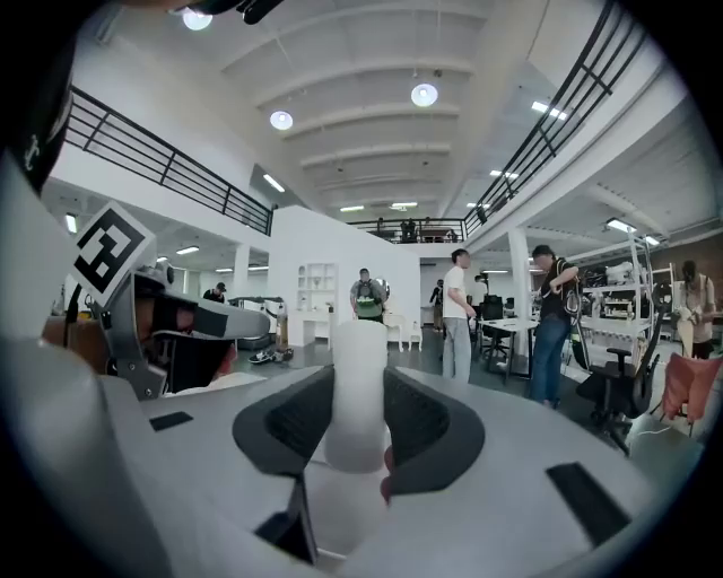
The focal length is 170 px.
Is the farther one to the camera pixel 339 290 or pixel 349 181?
pixel 349 181

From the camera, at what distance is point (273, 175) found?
13.828 ft

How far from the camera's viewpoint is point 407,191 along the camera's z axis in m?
6.402

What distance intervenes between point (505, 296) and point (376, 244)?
15.704 ft

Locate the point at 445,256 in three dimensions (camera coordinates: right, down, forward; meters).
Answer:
(2.335, -0.793, 4.476)

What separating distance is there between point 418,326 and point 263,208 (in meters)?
4.876

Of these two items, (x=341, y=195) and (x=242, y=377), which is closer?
(x=242, y=377)

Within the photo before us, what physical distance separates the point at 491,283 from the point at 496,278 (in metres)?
0.263

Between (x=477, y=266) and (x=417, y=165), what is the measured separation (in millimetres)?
3976

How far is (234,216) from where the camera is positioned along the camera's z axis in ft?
10.936

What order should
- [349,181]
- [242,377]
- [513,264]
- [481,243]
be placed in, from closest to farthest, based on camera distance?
[242,377] < [513,264] < [481,243] < [349,181]

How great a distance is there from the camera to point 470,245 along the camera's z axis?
156.73 inches

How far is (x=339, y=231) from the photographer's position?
3.769 m

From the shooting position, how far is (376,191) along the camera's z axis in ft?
21.351

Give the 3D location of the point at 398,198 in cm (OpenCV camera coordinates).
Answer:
(152.7, -370.6, 673.1)

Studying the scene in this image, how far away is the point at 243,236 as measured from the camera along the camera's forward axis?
337.8cm

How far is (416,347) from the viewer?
10.758ft

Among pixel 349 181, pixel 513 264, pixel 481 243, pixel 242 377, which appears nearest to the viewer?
pixel 242 377

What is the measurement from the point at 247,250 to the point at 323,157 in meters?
3.924

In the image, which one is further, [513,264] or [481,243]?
[481,243]

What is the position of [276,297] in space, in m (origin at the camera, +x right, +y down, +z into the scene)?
(-1.958, 0.283, 3.640)

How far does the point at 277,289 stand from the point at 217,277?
4.861m

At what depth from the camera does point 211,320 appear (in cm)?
9.6
